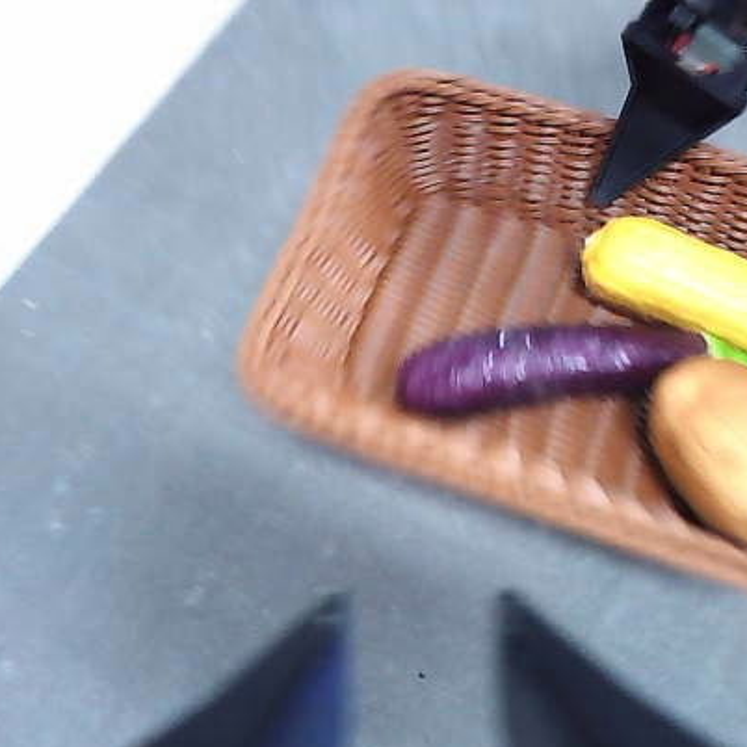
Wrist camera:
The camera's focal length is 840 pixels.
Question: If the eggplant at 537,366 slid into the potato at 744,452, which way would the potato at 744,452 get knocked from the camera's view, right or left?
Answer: Right.

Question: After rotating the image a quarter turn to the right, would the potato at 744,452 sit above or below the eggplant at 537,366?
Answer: Below.

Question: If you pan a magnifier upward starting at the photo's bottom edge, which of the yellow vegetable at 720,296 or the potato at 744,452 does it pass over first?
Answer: The potato.

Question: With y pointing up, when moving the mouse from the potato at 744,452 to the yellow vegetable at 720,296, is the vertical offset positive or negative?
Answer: Positive.

